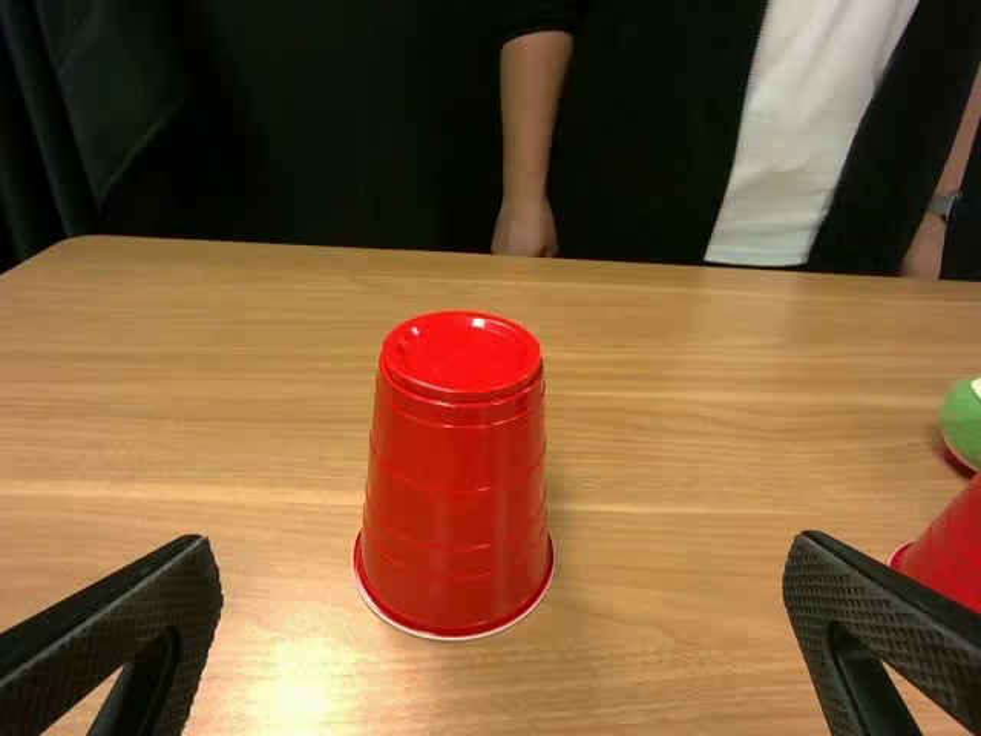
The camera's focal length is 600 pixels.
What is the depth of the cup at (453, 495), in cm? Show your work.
Physical size ~ 13.3 cm
Edges: (453, 312), (453, 638)
Size in pixels = 638 - 312 = 326 px
Depth = focal length * physical size / size in pixels = 600 * 13.3 / 326 = 24.5 cm
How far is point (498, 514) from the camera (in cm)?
21.6
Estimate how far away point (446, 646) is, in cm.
24.5
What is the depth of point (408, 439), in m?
0.213
